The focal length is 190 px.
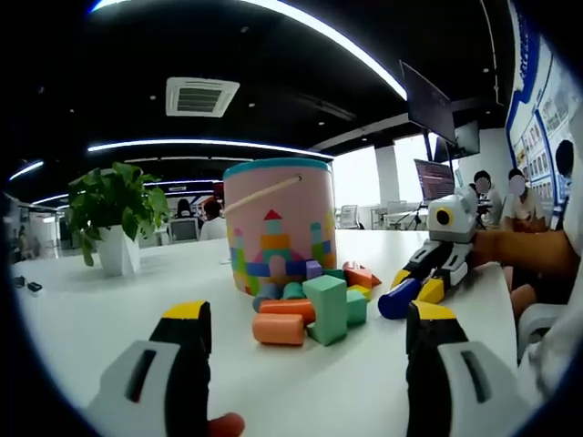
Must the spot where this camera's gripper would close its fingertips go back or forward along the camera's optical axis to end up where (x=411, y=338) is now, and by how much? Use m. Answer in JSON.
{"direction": "back", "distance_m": 0.050}

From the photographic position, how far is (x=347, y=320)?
0.180m

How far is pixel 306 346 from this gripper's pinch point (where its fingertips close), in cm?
7.5

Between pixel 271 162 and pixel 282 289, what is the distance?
0.181 meters

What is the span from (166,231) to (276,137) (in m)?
3.300

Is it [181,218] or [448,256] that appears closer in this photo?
[448,256]

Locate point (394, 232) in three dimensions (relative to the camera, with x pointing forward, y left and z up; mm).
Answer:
(777, -396, -53)

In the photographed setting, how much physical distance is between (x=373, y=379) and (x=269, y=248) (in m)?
0.208

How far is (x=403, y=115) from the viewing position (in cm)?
349.2

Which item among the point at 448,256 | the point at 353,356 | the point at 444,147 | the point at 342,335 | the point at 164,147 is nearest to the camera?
the point at 353,356

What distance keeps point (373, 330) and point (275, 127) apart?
4306mm

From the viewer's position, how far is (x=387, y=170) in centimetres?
443.6

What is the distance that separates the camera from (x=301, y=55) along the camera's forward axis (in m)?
1.783

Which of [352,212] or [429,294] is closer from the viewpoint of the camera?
[429,294]

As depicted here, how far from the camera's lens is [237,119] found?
3173 millimetres

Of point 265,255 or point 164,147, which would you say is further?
point 164,147

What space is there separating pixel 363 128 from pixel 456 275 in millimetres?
4884

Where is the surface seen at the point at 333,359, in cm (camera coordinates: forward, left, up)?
(13.3, -2.5, -11.9)

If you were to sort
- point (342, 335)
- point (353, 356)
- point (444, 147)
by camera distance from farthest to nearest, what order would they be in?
1. point (444, 147)
2. point (342, 335)
3. point (353, 356)

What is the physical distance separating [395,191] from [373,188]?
68.0 centimetres

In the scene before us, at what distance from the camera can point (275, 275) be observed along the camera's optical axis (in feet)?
0.872

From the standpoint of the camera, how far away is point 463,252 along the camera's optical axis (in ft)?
0.644

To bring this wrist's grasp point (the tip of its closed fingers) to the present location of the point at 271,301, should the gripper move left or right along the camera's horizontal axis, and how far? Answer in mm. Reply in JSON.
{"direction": "left", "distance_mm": 34}

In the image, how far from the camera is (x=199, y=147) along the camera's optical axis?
163.22 inches

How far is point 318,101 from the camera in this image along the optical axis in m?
2.993

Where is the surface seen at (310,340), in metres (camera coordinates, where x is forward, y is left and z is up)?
(0.163, -0.006, -0.118)

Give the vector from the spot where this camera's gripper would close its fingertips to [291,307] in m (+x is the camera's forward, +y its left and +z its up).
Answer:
(0.060, 0.011, -0.039)
